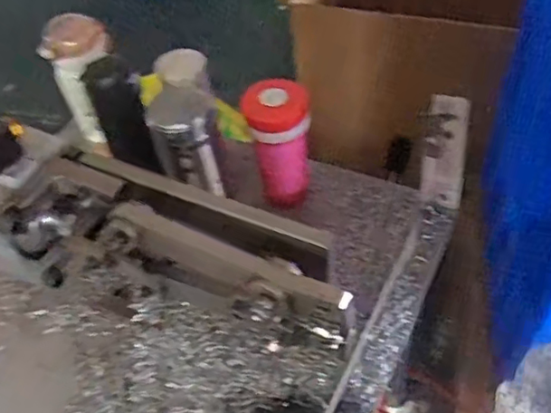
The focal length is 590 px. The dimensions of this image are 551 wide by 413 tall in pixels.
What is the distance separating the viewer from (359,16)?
4.072 feet

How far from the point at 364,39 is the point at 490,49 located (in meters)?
0.276

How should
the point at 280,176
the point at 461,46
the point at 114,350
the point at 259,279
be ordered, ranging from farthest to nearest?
the point at 461,46
the point at 280,176
the point at 114,350
the point at 259,279

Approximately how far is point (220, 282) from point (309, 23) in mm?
962

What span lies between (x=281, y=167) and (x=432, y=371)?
834mm

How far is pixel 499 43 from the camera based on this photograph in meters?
1.168

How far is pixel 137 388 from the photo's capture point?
2.112 ft

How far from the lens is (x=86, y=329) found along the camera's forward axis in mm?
698

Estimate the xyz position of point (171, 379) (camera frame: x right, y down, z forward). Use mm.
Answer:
(-112, 186, 642)

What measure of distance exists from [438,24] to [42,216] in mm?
876

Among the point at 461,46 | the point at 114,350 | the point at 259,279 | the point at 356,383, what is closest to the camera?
the point at 259,279

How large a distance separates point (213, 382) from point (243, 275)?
0.195 meters

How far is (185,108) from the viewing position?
0.620 meters

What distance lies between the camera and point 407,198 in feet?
2.515

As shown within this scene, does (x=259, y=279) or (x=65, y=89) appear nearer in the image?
(x=259, y=279)

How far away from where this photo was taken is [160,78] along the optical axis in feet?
2.401

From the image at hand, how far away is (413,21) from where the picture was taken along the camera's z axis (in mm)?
1184

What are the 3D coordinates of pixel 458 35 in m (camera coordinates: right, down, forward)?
(0.372, -0.347, 1.180)

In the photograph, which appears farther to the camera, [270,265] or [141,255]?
[141,255]

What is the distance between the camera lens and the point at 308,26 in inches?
53.73

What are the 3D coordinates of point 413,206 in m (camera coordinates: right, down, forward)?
(0.178, -0.001, 0.754)

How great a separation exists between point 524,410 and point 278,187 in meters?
0.480

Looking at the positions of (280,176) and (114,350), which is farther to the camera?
(280,176)
